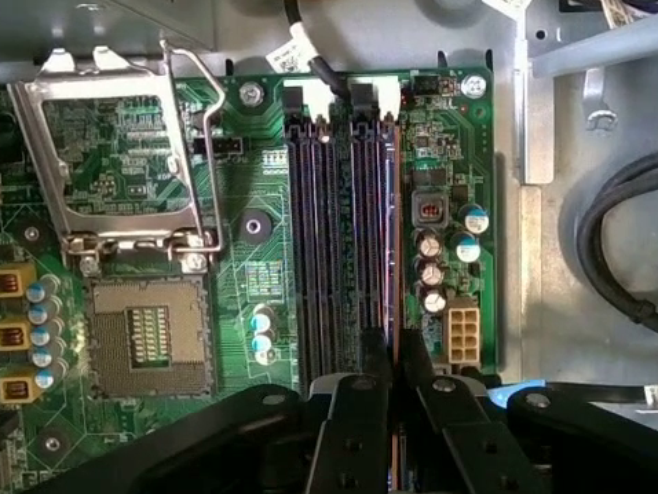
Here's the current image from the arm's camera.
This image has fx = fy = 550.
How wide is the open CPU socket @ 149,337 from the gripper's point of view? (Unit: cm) The open CPU socket @ 149,337: about 4.0cm.
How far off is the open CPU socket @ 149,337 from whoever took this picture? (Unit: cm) Its depth is about 18.4cm.
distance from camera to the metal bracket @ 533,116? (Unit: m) Roughly 0.182m from the viewpoint.
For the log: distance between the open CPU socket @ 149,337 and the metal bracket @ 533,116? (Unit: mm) It comes to 150mm.
